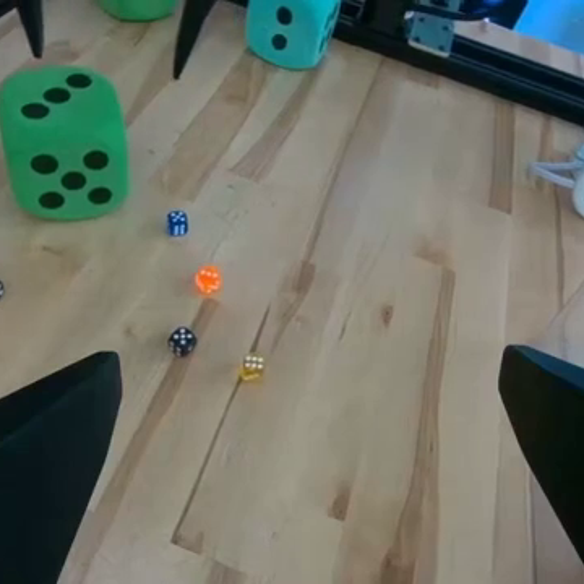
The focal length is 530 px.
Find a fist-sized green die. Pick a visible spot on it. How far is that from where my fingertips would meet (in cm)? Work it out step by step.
Where the fingertips would meet: at (324, 378), depth ≈ 10.9 cm
Fist-sized green die: at (60, 120), depth ≈ 33.7 cm
Forward = object depth − fingertip depth = 33.7 − 10.9 = 22.8 cm
Right of the fingertips ≈ -14.6 cm
Down from the fingertips ≈ -12.5 cm
Distance = √(forward² + right² + down²) = √(22.8² + (-14.6)² + (-12.5)²) = 29.8 cm
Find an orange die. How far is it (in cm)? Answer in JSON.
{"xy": [208, 276], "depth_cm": 36.9}
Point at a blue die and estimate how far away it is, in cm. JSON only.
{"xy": [176, 218], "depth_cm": 39.3}
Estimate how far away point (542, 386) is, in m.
0.098
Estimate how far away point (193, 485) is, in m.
0.296
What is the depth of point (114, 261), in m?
0.375
